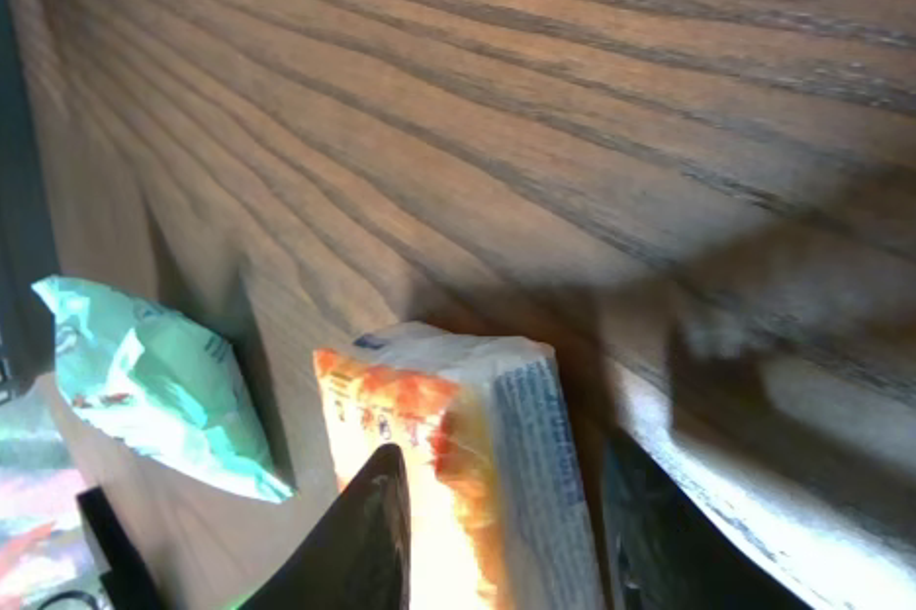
Input: does the pale green plastic packet @ [147, 376] fall within 300 mm of gripper tips
Output: Yes.
